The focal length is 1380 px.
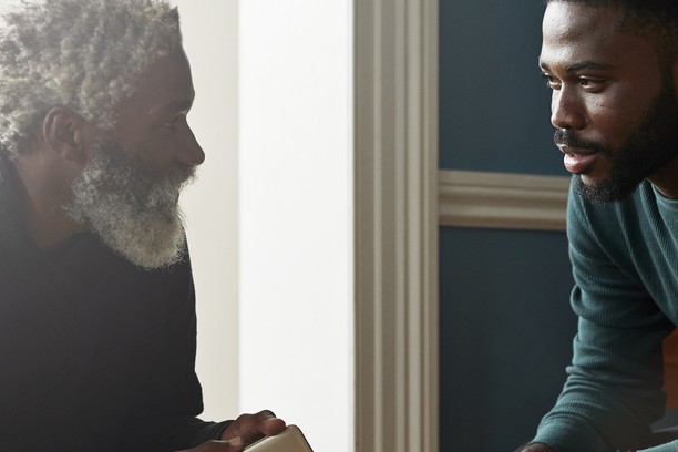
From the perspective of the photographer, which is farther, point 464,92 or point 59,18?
point 464,92

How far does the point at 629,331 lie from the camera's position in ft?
6.59

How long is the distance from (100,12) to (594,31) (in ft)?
2.03

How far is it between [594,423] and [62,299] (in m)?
0.77

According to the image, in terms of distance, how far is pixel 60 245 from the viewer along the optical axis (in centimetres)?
168

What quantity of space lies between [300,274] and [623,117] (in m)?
0.85

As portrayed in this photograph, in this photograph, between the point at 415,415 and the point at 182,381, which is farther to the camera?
the point at 415,415

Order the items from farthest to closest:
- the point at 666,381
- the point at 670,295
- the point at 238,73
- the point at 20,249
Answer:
the point at 238,73
the point at 666,381
the point at 670,295
the point at 20,249

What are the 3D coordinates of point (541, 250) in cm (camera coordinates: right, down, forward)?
(38, 5, 257)

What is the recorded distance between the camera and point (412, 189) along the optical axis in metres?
2.38

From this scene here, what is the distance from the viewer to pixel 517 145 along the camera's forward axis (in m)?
2.54

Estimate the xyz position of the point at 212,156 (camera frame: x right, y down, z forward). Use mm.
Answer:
(-289, -158, 3171)

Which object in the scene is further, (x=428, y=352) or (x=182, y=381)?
(x=428, y=352)

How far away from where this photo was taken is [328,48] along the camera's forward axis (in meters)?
2.39

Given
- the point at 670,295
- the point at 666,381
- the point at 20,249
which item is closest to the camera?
the point at 20,249

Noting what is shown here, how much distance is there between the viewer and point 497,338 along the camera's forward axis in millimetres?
2517

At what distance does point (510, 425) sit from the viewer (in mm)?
2528

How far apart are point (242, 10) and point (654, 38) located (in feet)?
3.58

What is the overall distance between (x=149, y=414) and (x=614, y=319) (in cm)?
70

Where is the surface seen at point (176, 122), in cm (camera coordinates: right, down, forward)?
(-20, -13, 169)

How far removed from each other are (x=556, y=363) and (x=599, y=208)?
0.69 metres

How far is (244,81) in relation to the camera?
8.67ft

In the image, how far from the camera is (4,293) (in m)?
1.56
